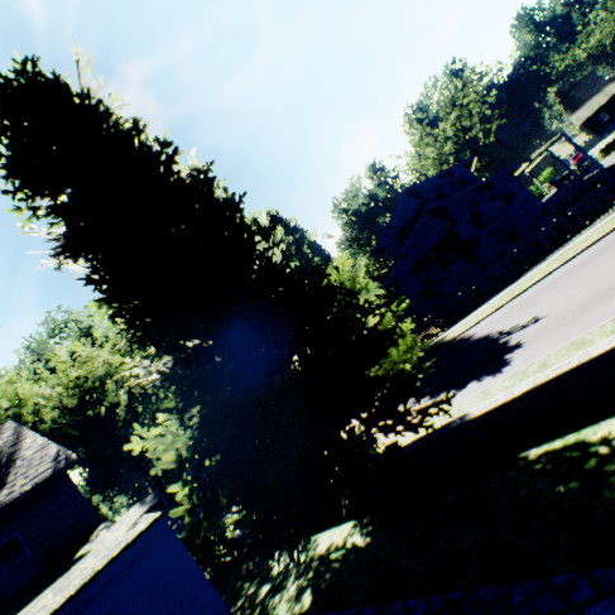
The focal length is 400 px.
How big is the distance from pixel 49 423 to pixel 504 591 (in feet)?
71.0

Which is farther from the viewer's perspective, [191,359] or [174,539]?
[174,539]

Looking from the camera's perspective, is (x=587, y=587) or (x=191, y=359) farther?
(x=191, y=359)

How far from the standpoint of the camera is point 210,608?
10.7 m

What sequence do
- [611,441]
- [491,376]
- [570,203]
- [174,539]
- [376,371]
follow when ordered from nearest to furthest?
[611,441] → [376,371] → [174,539] → [491,376] → [570,203]

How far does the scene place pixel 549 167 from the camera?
79367mm

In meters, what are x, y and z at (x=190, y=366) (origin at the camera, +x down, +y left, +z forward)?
(1.50, 3.06, 10.34)

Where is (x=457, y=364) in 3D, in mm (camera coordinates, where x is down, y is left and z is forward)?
(2208, -5922, 16645)

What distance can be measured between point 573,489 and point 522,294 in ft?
46.1

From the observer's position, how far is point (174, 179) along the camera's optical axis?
30.3 ft

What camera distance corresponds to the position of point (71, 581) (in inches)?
398

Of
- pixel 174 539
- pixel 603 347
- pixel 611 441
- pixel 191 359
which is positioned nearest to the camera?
pixel 611 441

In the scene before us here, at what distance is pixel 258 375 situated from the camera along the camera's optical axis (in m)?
9.40

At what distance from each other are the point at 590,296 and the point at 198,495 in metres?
11.7

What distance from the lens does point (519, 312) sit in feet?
53.4

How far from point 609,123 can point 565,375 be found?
79404 millimetres

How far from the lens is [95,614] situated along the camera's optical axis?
937 centimetres

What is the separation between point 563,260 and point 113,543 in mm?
19229

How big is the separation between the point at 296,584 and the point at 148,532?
4.04 metres

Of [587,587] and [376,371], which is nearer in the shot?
[587,587]

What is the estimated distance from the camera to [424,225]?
28.2m

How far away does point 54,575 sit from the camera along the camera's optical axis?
1165cm

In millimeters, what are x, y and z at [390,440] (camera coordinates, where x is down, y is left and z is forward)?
(4501, -2801, 14329)
